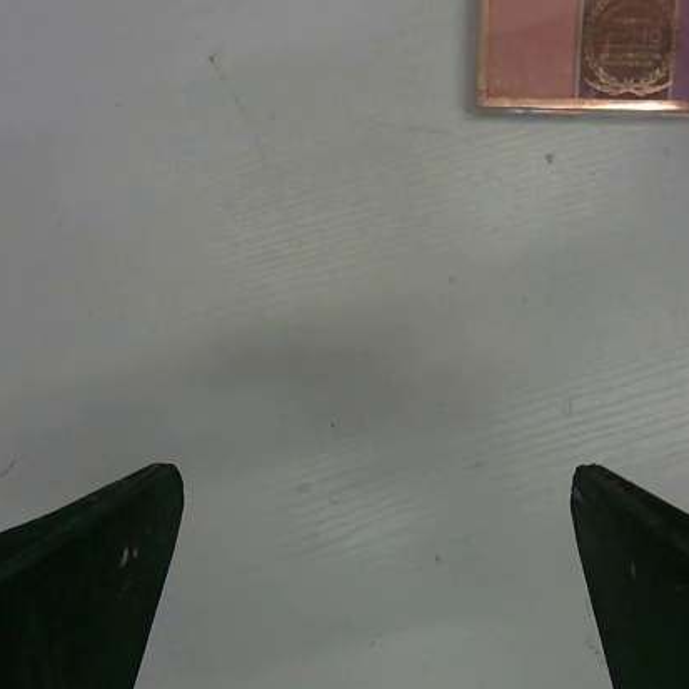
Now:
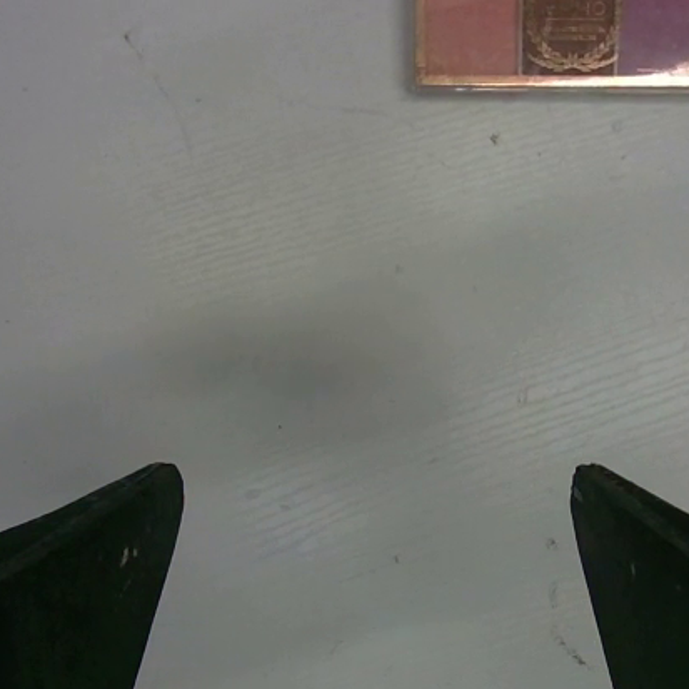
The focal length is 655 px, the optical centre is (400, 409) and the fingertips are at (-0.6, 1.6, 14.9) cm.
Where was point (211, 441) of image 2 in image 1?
[266, 436]
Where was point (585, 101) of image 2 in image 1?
[639, 124]
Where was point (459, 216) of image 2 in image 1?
[512, 231]
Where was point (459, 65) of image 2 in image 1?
[518, 88]
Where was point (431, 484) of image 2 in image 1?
[474, 487]
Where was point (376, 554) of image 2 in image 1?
[418, 552]
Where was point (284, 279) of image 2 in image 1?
[344, 285]
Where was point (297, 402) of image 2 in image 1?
[350, 403]
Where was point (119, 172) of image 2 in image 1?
[197, 182]
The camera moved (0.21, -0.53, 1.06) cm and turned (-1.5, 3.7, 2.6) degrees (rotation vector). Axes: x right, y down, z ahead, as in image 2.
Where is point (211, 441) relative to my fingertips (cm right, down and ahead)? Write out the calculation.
Match in image 1: (266, 436)
Lens distortion: small
Without the rotation = (266, 436) rotated by (1.5, -3.7, -2.6) degrees = (222, 426)
Disparity in y = 426 − 441 = -15 px
Pixels from centre = 426 − 409 = 17 px
Depth = (focal length × move down − pixels from centre × move ahead) / disparity = (655 × (-0.53) − 17 × 1.06) / (-15) = (-347.15 − 18.02) / (-15) = -365.17 / (-15) = 24.3 cm
Right of the camera = (x − centre x) × depth / focal length = (211 − 400) × 24.3 / 655 = -7.0 cm
Down from the camera = (y − centre y) × depth / focal length = (441 − 409) × 24.3 / 655 = 1.2 cm
Offset = (right, down, depth) − fingertips = (-7.0, 1.2, 24.3) − (-0.6, 1.6, 14.9) = (-6.4, -0.4, 9.4) cm
Would closing now pinch that exact spot? no
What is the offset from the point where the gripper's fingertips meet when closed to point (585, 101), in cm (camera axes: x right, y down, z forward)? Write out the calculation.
Match in image 1: (639, 124)
Lens distortion: small
Without the rotation = (639, 124) rotated by (1.5, -3.7, -2.6) degrees = (581, 100)
Disparity in x = 581 − 585 = -4 px, too small to triangulate
Depth by eye ≈ 22.2 cm
Right of the camera = (x − centre x) × depth / focal length = (585 − 400) × 22.2 / 655 = 6.3 cm
Down from the camera = (y − centre y) × depth / focal length = (101 − 409) × 22.2 / 655 = -10.4 cm
Offset = (right, down, depth) − fingertips = (6.3, -10.4, 22.2) − (-0.6, 1.6, 14.9) = (6.9, -12.0, 7.3) cm
Would closing now pinch that exact spot? no
